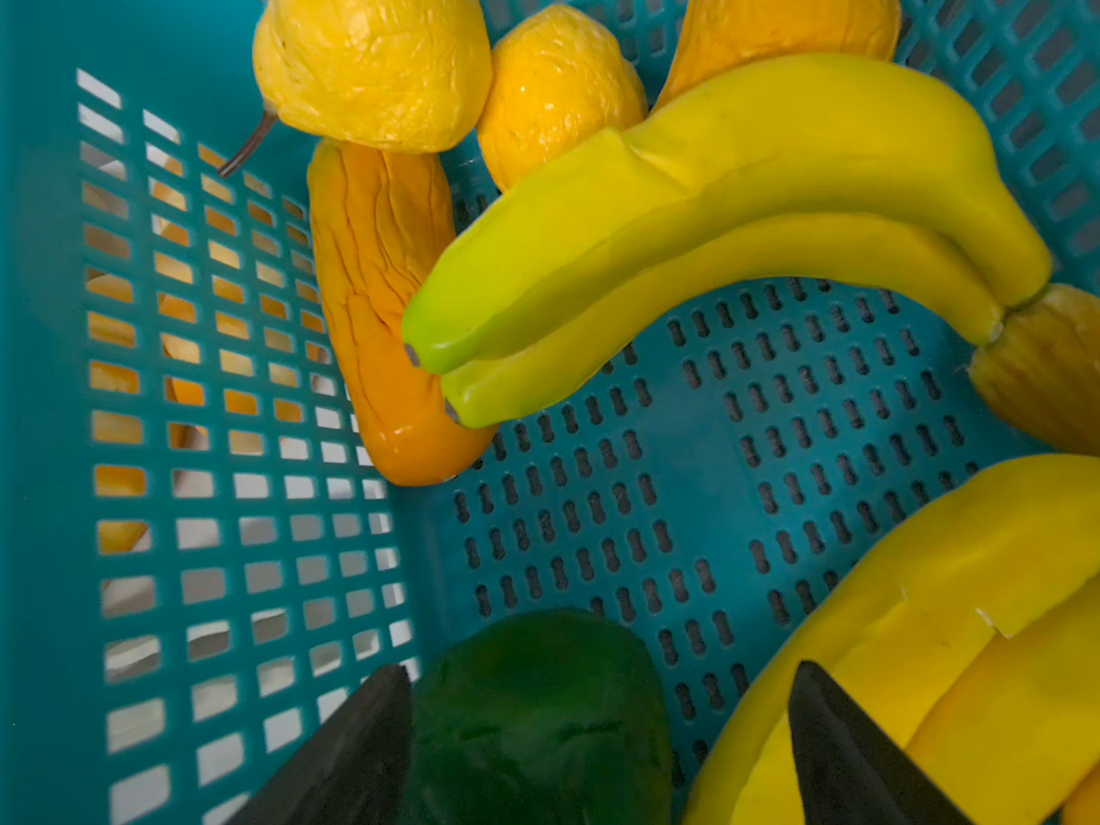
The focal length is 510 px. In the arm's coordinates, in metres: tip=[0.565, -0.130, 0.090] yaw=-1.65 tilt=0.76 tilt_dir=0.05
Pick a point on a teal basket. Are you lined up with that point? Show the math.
Teal basket: pixel (3, 370)
Going straight down, the gripper lands at: (601, 685)
Offset right in the image ≈ -0.103 m
Offset up in the image ≈ 0.054 m
Image right, in the arm's axes = (cos(yaw), sin(yaw)) = (cos(-1.65), sin(-1.65)) = (-0.079, -0.997)
Image up, in the arm's axes = (-sin(yaw), cos(yaw)) = (0.997, -0.079)
Move = offset right × image right + offset up × image up = -0.103 × (-0.079, -0.997) + 0.054 × (0.997, -0.079) = (0.062, 0.098) m
Goal = tip + move = (0.565, -0.130) + (0.062, 0.098) = (0.627, -0.032) m
Distance to move = √(0.062² + 0.098²) = 0.116 m
Lined up (within 0.02 m)? 0.116 ≥ 0.02, so no
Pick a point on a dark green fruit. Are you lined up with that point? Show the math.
Dark green fruit: pixel (537, 730)
Going straight down, the gripper lands at: (601, 685)
Offset right in the image ≈ -0.012 m
Offset up in the image ≈ -0.006 m
Image right, in the arm's axes = (cos(yaw), sin(yaw)) = (cos(-1.65), sin(-1.65)) = (-0.079, -0.997)
Image up, in the arm's axes = (-sin(yaw), cos(yaw)) = (0.997, -0.079)
Move = offset right × image right + offset up × image up = -0.012 × (-0.079, -0.997) + (-0.006) × (0.997, -0.079) = (-0.005, 0.012) m
Goal = tip + move = (0.565, -0.130) + (-0.005, 0.012) = (0.560, -0.118) m
Distance to move = √((-0.005)² + 0.012²) = 0.013 m
Lined up (within 0.02 m)? 0.013 < 0.02, so yes
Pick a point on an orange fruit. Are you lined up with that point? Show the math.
Orange fruit: pixel (382, 306)
Going straight down, the gripper lands at: (601, 685)
Offset right in the image ≈ -0.066 m
Offset up in the image ≈ 0.092 m
Image right, in the arm's axes = (cos(yaw), sin(yaw)) = (cos(-1.65), sin(-1.65)) = (-0.079, -0.997)
Image up, in the arm's axes = (-sin(yaw), cos(yaw)) = (0.997, -0.079)
Move = offset right × image right + offset up × image up = -0.066 × (-0.079, -0.997) + 0.092 × (0.997, -0.079) = (0.097, 0.059) m
Goal = tip + move = (0.565, -0.130) + (0.097, 0.059) = (0.662, -0.071) m
Distance to move = √(0.097² + 0.059²) = 0.114 m
Lined up (within 0.02 m)? 0.114 ≥ 0.02, so no
